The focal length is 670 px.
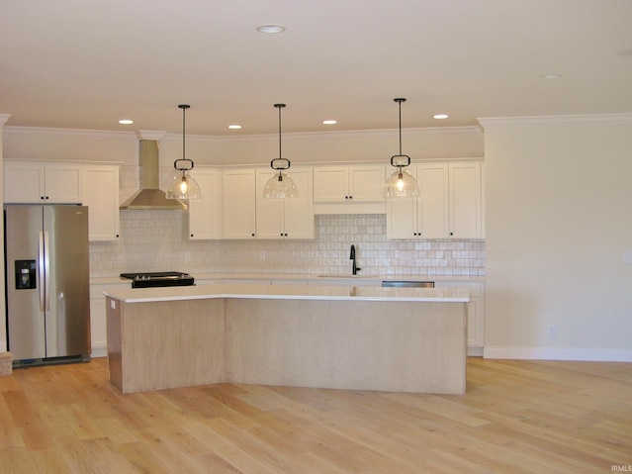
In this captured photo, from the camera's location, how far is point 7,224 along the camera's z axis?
713 centimetres

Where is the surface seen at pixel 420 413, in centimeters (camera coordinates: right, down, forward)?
(82, 138, 530)

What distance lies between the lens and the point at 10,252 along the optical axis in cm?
714

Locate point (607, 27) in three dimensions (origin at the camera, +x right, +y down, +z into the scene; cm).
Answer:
(175, -126, 405)

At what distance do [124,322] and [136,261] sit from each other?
8.11 feet

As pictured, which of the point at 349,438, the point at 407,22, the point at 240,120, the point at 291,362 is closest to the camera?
the point at 407,22

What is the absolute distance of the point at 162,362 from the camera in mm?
6114

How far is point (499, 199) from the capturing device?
739 centimetres

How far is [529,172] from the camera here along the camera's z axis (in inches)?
288

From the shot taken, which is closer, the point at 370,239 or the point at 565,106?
the point at 565,106

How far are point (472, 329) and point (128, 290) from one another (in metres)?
3.73

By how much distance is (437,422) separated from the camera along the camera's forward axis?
16.6 feet

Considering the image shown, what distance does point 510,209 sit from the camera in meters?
7.37

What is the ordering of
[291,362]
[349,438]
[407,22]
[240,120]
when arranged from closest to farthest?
[407,22] → [349,438] → [291,362] → [240,120]

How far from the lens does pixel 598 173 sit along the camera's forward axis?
7177 mm

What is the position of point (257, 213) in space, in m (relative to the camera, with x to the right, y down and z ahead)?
(-0.72, -0.29, 8.37)

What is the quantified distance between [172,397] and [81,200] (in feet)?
9.65

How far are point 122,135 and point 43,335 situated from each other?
2558 mm

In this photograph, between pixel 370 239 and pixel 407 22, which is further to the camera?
pixel 370 239

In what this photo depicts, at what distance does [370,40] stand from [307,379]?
3.22 metres

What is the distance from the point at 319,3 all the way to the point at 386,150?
4.76 meters

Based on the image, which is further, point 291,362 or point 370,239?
point 370,239

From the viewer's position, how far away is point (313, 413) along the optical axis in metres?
5.34
